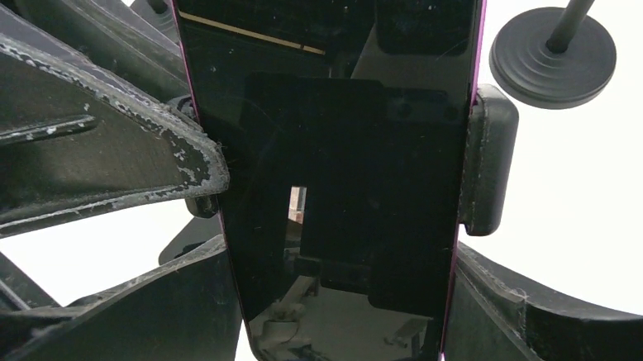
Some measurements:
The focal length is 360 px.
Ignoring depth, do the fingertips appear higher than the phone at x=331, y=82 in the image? no
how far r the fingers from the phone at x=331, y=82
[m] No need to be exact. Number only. 0.08
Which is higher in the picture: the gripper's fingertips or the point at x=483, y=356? the gripper's fingertips
